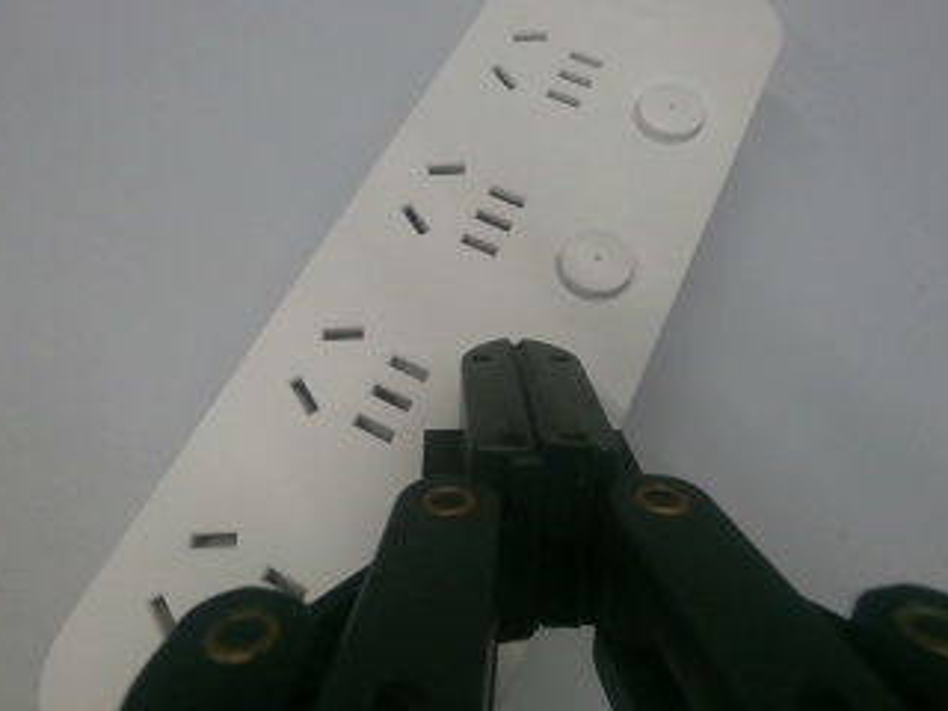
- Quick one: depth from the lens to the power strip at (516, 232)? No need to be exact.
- 13 centimetres
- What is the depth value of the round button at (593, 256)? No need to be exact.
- 12 centimetres
